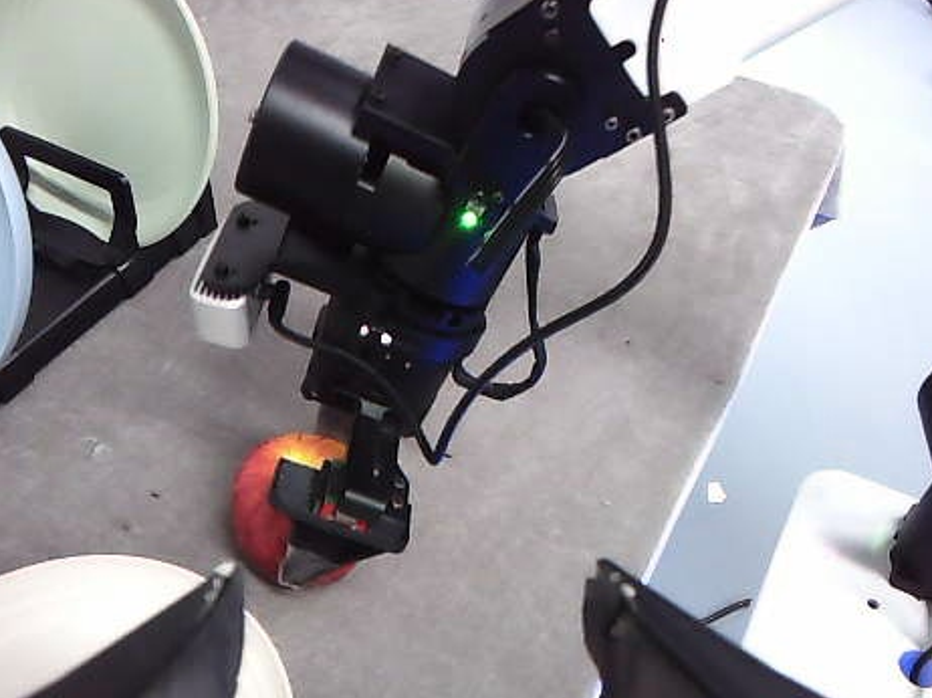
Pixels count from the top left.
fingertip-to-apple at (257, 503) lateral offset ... Left 7.7 centimeters
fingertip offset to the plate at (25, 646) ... Left 18.6 centimeters / down 18.6 centimeters / forward 25.3 centimeters
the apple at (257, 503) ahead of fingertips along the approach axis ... 28.0 centimeters
